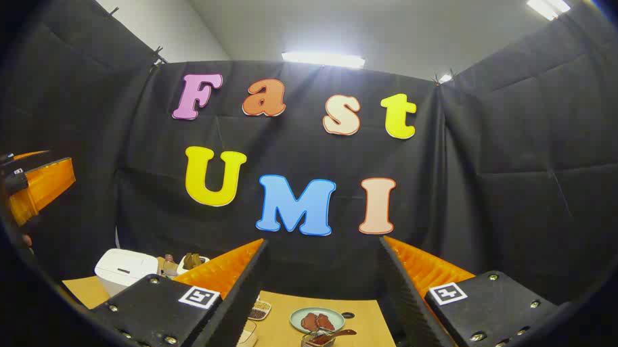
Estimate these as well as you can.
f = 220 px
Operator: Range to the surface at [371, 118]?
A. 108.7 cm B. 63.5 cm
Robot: A
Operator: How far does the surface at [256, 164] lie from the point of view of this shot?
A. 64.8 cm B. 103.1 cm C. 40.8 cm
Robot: B
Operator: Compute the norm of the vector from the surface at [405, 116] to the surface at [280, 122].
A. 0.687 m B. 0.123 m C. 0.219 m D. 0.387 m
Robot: A
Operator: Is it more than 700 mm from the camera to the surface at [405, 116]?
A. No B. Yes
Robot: B
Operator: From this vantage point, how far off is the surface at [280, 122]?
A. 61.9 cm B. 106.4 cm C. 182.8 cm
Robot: B
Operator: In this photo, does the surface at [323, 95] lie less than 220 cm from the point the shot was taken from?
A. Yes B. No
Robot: A
